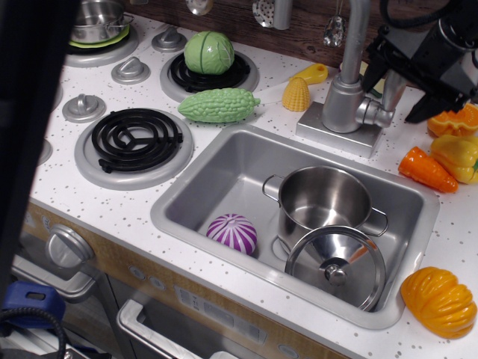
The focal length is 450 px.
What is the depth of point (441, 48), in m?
0.364
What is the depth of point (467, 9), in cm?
33.2
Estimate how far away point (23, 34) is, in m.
0.120
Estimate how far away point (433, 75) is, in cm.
38.9
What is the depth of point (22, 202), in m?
0.150
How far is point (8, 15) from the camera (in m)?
0.115
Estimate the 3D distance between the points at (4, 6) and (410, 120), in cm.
39.9
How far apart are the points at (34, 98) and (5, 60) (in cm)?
1.4
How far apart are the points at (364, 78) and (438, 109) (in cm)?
7.2
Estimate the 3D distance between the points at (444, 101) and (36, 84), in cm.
36.5
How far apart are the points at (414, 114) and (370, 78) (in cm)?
5.7
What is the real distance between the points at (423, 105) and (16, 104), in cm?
38.5
